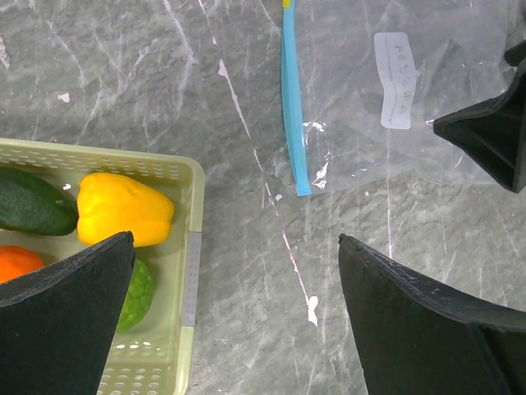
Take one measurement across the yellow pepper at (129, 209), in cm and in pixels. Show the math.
Actual size: about 8.4 cm
Opposite edges: (78, 207), (174, 212)
Size in the image = sqrt((174 - 78)^2 + (212 - 207)^2) = 96 px
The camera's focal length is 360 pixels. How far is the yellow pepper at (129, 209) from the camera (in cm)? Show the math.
Distance from the camera = focal length * actual size / size in the image = 360 * 8.4 / 96 = 31.5 cm
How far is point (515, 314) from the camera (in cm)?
7.1
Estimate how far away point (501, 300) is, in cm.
44.7
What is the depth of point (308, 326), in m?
0.40
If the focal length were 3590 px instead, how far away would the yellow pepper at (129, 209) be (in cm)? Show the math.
Distance from the camera = focal length * actual size / size in the image = 3590 * 8.4 / 96 = 314.1 cm
